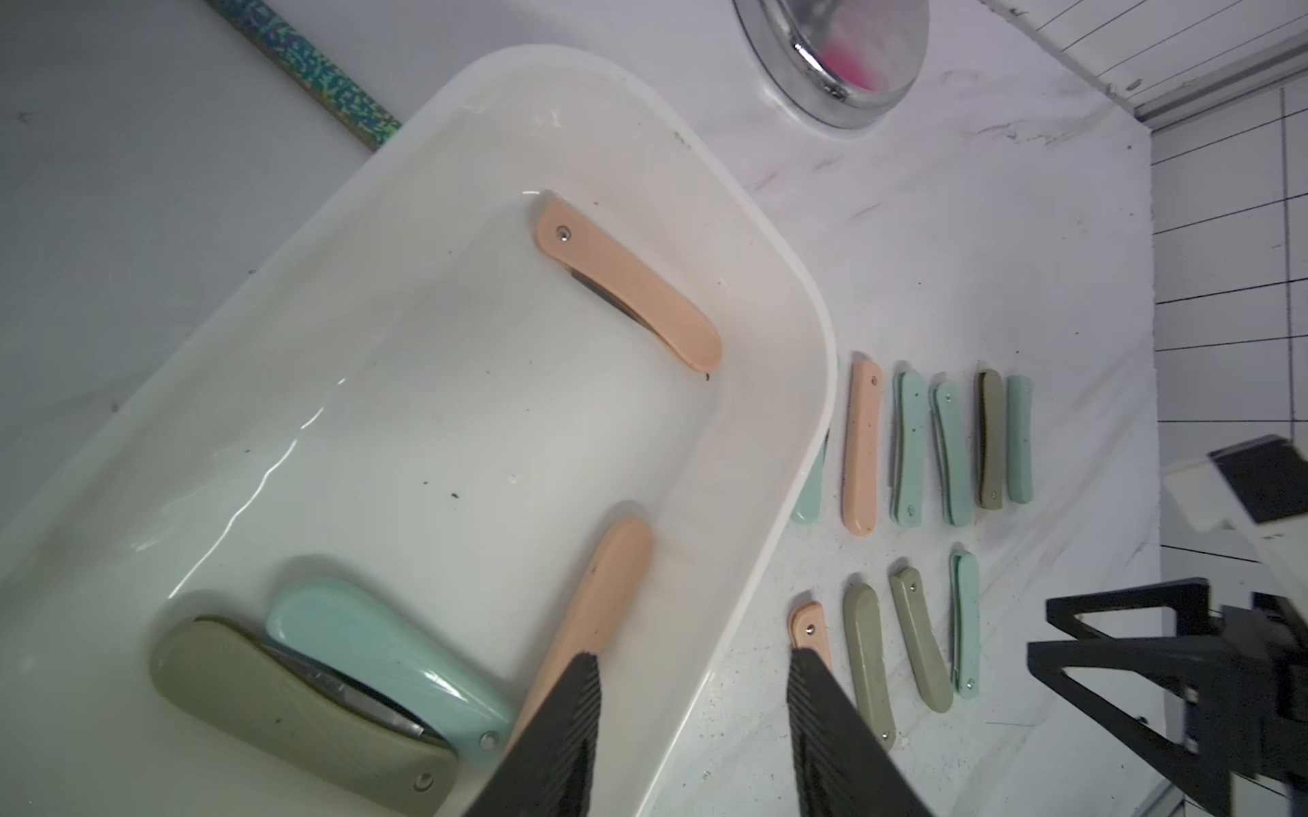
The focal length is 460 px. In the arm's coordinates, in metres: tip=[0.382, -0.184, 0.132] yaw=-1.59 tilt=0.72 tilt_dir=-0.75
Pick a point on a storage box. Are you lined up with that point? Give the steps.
Storage box: at (424, 425)
Going straight down, the gripper lands at: (540, 551)
Gap right in the picture ≈ -0.044 m
Gap up in the picture ≈ 0.048 m
Picture right, in the arm's axes = (cos(yaw), sin(yaw)) = (cos(-1.59), sin(-1.59)) = (-0.019, -1.000)
Picture up, in the arm's axes = (-sin(yaw), cos(yaw)) = (1.000, -0.019)
Move = gap right × picture right + gap up × picture up = -0.044 × (-0.019, -1.000) + 0.048 × (1.000, -0.019) = (0.049, 0.043) m
Goal = tip + move = (0.382, -0.184) + (0.049, 0.043) = (0.431, -0.141) m
Length of the move = √(0.049² + 0.043²) = 0.065 m
Lined up (within 0.02 m)? 0.065 ≥ 0.02, so no
